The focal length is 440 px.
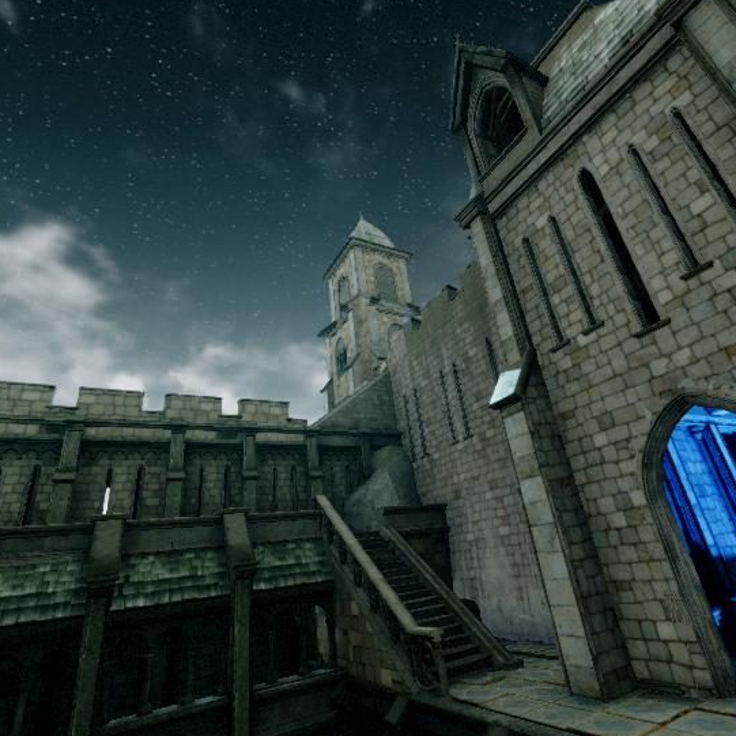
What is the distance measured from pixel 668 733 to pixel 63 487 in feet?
56.1

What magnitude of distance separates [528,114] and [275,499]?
17.0 m

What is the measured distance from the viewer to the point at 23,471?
49.9 feet

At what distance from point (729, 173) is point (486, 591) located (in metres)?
14.4

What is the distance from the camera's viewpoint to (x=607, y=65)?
10.4 metres

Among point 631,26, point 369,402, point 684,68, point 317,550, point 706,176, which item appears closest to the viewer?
point 706,176

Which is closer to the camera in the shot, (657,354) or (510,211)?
(657,354)

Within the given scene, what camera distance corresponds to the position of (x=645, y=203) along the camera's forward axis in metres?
9.35

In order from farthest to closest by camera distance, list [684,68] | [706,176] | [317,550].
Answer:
[317,550] > [684,68] > [706,176]

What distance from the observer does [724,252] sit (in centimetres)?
796

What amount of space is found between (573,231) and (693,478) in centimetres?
820

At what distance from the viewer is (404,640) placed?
10.9 m

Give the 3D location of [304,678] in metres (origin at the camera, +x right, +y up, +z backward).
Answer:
(-1.81, -8.80, -12.72)

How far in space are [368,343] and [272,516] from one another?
1677 centimetres

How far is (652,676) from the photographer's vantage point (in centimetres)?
844

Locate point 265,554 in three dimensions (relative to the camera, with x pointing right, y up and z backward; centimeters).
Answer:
(-329, -600, -1434)

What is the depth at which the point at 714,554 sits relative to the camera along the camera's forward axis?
1104 cm

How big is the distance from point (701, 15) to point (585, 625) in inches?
478

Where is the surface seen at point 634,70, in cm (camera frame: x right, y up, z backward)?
(614, 687, -967)

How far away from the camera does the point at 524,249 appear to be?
12.3 metres

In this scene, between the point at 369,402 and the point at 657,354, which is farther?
the point at 369,402

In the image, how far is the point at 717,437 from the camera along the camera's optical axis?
1377 cm
